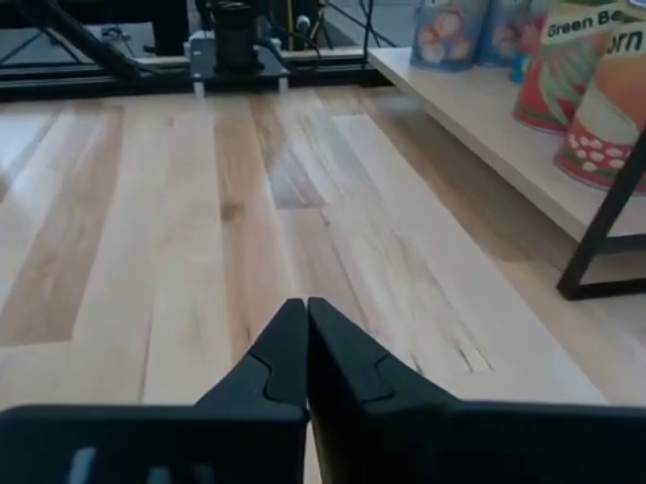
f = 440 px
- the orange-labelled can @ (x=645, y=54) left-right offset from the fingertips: Right by 19.7 centimeters.
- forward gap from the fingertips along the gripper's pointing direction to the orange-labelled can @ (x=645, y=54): 16.0 centimeters.
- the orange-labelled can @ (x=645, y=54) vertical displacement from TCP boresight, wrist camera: Up by 7.0 centimeters.
